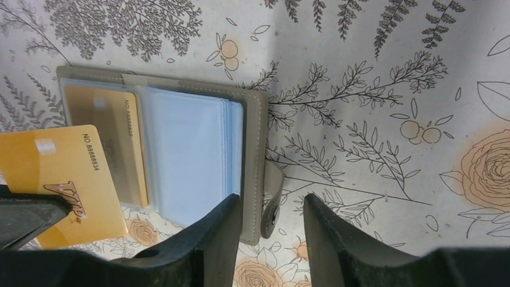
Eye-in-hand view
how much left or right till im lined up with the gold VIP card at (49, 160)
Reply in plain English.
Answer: Compared with the fingertips, the gold VIP card at (49, 160) sits off to the side by 12.9 centimetres to the left.
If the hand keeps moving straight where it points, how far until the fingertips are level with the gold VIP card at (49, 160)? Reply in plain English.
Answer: In the pointing direction, the distance still to close between the jaws and the gold VIP card at (49, 160) is 2.7 centimetres.
